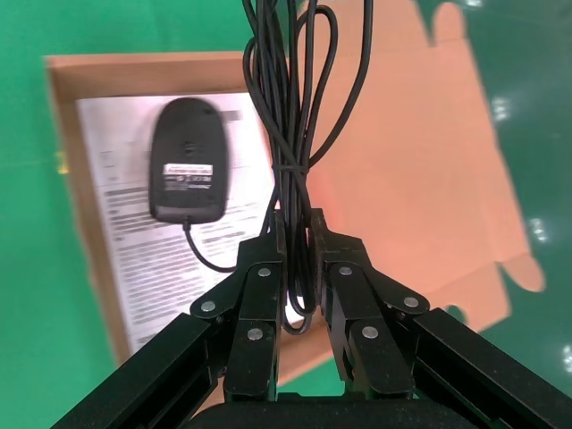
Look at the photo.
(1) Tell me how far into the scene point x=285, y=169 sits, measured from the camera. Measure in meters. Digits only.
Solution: 0.138
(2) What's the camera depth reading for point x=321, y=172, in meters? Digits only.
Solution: 0.335
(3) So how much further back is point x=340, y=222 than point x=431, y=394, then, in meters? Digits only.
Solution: 0.237
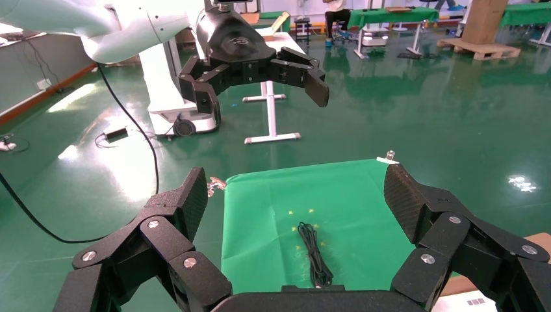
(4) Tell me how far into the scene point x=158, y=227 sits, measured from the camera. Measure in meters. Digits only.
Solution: 0.098
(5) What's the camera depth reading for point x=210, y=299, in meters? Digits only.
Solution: 0.070
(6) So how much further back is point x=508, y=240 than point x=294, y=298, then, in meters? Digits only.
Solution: 0.024
